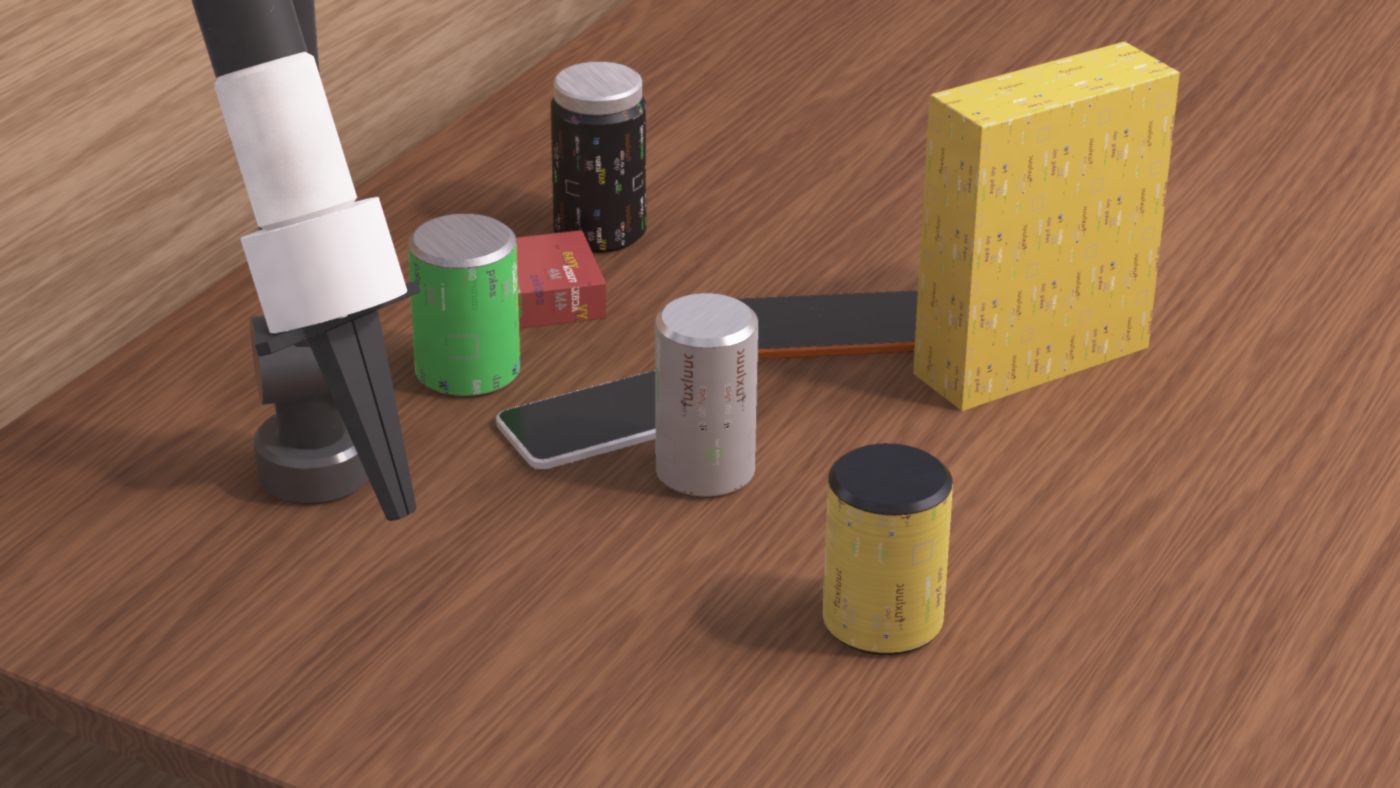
Prompt: Estimate how far from the lens the point at [915, 56] is.
Response: around 2.3 metres

Prompt: Who is nearer to the camera, the phone located at [583, 422] or the point at [272, 142]?
Response: the point at [272, 142]

Prompt: what is distance between the jar located at [599, 154] and the box located at [1042, 222]
Response: around 0.4 metres

Prompt: Work out how far the jar located at [599, 154] is from the camera's viewpoint.
Response: around 2.0 metres

Prompt: How far from the phone located at [583, 422] is the point at [449, 335]?
Response: around 0.1 metres

